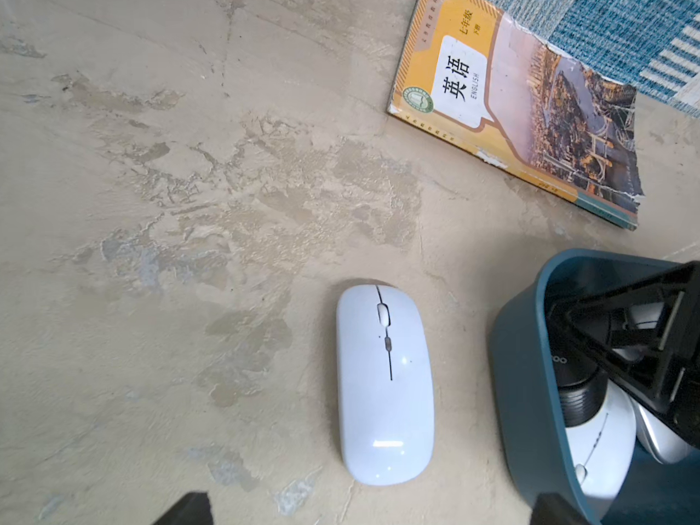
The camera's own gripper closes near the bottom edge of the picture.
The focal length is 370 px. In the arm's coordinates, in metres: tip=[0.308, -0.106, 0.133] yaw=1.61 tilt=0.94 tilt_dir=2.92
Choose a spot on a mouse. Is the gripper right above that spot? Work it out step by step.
Mouse: at (384, 356)
Where the gripper would land: (304, 495)
Gap right in the picture: about 0.036 m
Gap up in the picture: about 0.066 m
Picture right, in the arm's axes = (cos(yaw), sin(yaw)) = (cos(1.61), sin(1.61)) = (-0.039, 0.999)
Picture up, in the arm's axes = (-sin(yaw), cos(yaw)) = (-0.999, -0.039)
Move = gap right * picture right + gap up * picture up = 0.036 * (-0.039, 0.999) + 0.066 * (-0.999, -0.039) = (-0.067, 0.033) m
Goal = tip + move = (0.308, -0.106) + (-0.067, 0.033) = (0.241, -0.073) m
Distance to move = sqrt((-0.067)^2 + 0.033^2) = 0.075 m
Lined up (within 0.02 m)? 0.075 >= 0.02, so no
